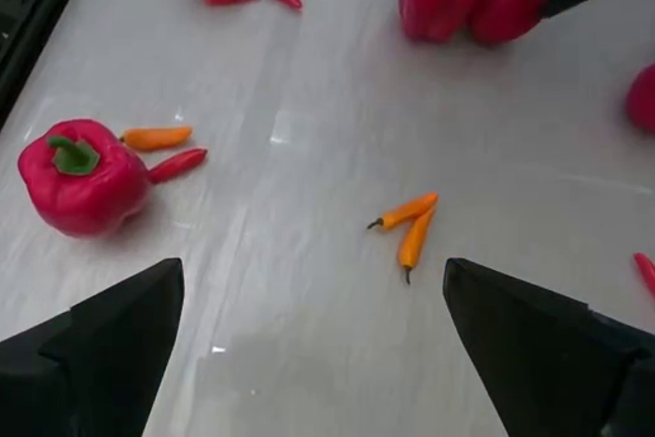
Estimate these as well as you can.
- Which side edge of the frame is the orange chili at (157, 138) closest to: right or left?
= left
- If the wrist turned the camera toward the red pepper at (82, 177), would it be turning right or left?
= left
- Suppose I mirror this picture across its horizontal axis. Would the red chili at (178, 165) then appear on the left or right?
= left
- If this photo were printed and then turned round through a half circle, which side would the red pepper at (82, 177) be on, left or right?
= right
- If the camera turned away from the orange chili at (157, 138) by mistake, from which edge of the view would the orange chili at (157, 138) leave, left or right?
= left
